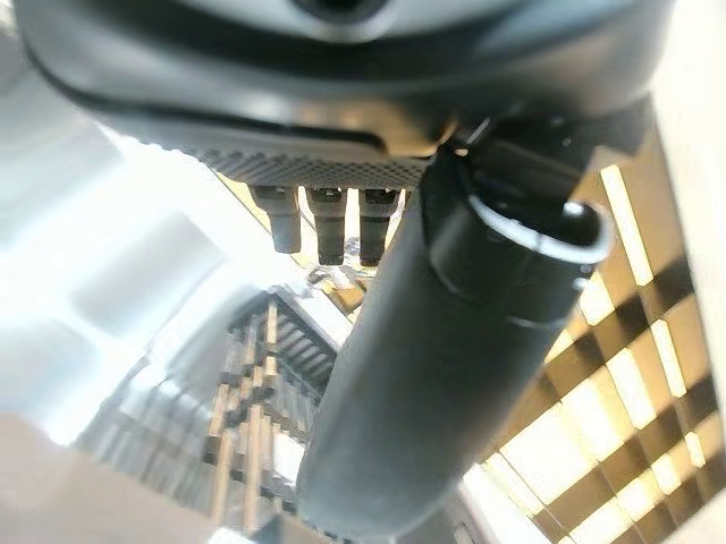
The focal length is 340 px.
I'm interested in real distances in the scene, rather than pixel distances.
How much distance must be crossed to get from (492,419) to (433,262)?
0.03m

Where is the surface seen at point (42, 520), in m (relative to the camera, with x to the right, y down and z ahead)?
(-0.074, 0.052, 0.076)

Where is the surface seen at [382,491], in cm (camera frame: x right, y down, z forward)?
(0.1, 4.6, 7.9)

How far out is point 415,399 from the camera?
0.213 feet

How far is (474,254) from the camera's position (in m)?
0.05

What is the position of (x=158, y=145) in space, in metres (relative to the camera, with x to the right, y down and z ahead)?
(-0.037, -0.024, 0.060)

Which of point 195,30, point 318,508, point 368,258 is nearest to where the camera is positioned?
point 195,30

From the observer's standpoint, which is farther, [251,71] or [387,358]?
[387,358]

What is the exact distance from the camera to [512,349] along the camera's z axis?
0.186 ft

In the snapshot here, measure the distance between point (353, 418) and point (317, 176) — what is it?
52 mm

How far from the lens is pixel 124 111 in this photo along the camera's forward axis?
0.05 meters

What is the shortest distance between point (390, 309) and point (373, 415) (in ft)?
0.08

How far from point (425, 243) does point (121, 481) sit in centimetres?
11.0

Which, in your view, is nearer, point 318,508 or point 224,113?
point 224,113

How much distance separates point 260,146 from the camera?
5.9cm

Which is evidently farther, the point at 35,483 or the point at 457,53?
the point at 35,483

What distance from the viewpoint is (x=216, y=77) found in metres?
0.04

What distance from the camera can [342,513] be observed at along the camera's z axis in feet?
0.29

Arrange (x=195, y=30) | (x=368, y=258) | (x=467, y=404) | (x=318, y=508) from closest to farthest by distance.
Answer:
(x=195, y=30) → (x=467, y=404) → (x=318, y=508) → (x=368, y=258)

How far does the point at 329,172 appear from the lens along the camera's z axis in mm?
71

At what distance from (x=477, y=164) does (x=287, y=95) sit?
0.03m

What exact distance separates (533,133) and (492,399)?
44mm

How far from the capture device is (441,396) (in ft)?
0.21
